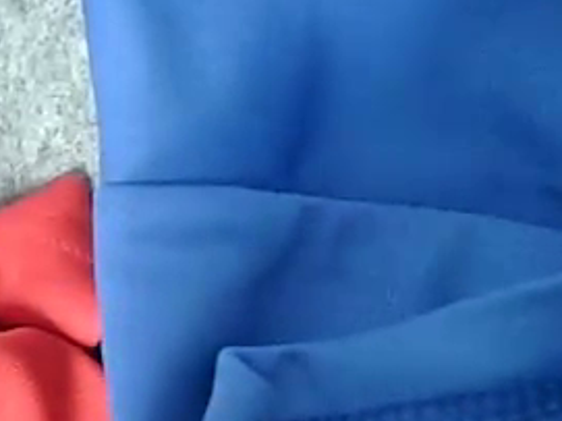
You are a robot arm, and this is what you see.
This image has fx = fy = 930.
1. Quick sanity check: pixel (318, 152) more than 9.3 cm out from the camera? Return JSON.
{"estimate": true}
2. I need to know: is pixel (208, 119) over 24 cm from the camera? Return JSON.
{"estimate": false}
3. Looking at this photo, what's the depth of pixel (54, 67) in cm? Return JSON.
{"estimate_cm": 20.0}
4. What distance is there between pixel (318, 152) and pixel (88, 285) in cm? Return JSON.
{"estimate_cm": 5.3}
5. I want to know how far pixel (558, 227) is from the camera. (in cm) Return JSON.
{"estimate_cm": 16.1}
